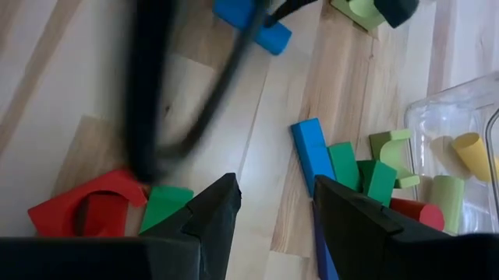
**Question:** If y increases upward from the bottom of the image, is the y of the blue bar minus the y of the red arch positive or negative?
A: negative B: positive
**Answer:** B

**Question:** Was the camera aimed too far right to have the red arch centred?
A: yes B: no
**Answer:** A

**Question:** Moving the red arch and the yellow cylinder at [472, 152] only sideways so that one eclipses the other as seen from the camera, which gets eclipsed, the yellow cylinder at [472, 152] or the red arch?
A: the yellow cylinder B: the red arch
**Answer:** A

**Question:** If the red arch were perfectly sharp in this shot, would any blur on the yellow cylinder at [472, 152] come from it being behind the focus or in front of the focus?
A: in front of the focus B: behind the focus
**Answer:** B

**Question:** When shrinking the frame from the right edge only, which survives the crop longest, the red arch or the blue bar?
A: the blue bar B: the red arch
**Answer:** B

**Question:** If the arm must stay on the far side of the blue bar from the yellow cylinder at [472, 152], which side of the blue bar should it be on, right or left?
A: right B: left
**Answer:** B

